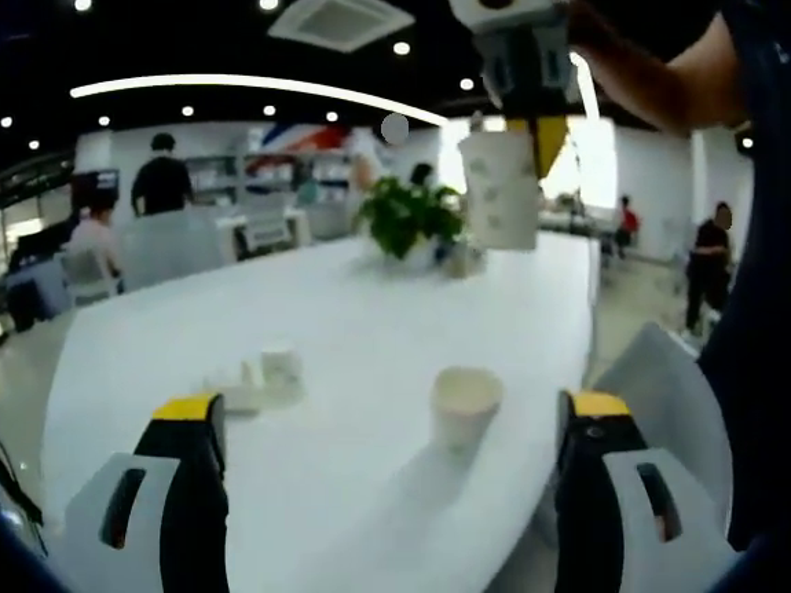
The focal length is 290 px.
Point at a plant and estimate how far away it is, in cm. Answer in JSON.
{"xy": [403, 215], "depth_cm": 80.7}
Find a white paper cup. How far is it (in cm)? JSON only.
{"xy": [468, 394], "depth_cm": 25.7}
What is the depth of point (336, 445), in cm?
30.0
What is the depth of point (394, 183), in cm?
93.6
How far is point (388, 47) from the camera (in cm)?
304.2
